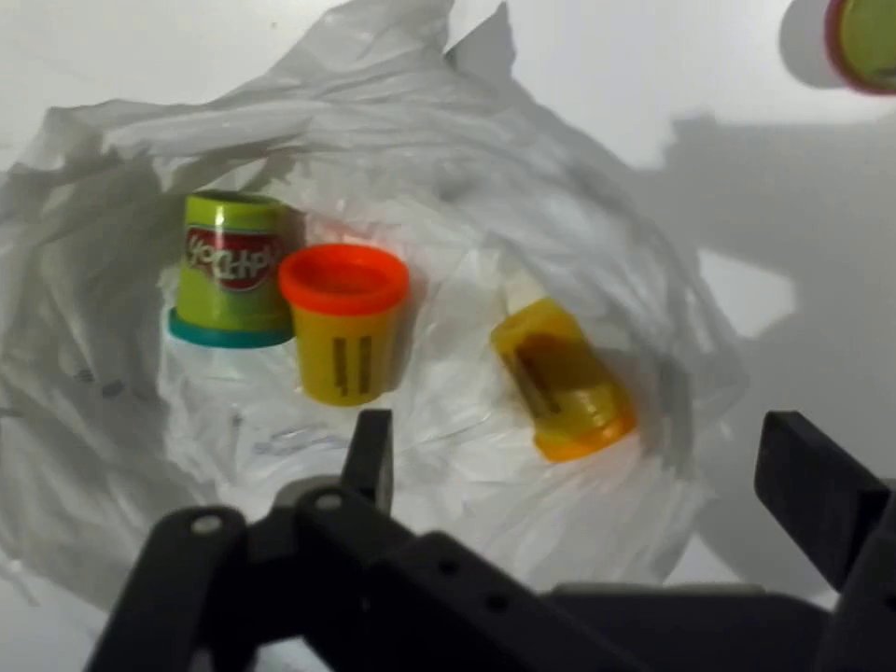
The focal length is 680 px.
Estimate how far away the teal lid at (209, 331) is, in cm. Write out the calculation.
Actual size ≈ 4.4 cm
Opposite edges: (168, 324), (280, 343)
Size in the image = sqrt((280 - 168)^2 + (343 - 324)^2) = 114 px
Depth = focal length * actual size / size in the image = 680 * 4.4 / 114 = 26.2 cm
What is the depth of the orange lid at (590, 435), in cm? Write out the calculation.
Actual size ≈ 4.0 cm
Opposite edges: (539, 449), (637, 423)
Size in the image = sqrt((637 - 539)^2 + (449 - 423)^2) = 101 px
Depth = focal length * actual size / size in the image = 680 * 4.0 / 101 = 26.9 cm
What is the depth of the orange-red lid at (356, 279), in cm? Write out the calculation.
Actual size ≈ 4.9 cm
Opposite edges: (279, 279), (408, 279)
Size in the image = 408 - 279 = 129 px
Depth = focal length * actual size / size in the image = 680 * 4.9 / 129 = 25.8 cm
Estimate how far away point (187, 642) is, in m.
0.084
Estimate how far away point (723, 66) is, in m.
0.250
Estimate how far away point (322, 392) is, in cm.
28.4
